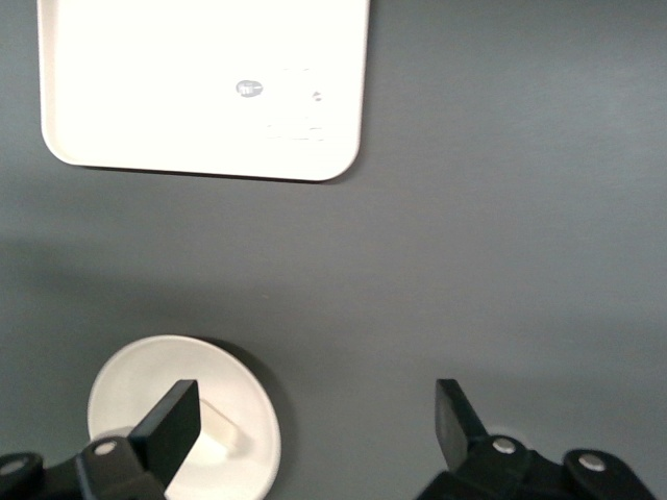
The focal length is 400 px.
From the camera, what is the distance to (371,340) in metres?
0.39

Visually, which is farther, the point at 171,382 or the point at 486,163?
the point at 171,382

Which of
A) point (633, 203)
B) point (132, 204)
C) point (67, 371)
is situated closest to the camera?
point (633, 203)

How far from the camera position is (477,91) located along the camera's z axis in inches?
13.57

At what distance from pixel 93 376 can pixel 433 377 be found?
1.165 feet

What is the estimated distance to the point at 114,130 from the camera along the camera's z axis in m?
0.39

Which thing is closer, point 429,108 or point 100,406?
point 429,108

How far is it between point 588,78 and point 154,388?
1.629ft

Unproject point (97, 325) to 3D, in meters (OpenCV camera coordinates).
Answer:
(-0.250, 0.078, 0.419)

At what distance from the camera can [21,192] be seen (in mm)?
411

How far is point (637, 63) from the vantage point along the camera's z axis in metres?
0.33

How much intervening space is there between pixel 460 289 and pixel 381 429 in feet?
0.52

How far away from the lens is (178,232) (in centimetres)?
39.5

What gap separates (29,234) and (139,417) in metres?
0.22

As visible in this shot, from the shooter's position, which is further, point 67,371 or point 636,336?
point 67,371

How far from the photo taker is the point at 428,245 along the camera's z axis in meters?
0.37

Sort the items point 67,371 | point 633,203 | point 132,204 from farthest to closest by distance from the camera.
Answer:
point 67,371 → point 132,204 → point 633,203

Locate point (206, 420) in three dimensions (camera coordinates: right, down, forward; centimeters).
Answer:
(-13.3, 17.3, 41.2)

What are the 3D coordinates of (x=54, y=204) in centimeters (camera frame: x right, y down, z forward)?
(-28.8, -4.8, 40.8)

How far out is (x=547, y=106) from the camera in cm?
33.9

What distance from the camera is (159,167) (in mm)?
387

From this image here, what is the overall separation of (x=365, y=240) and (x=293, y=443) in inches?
8.69

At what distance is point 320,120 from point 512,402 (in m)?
0.32
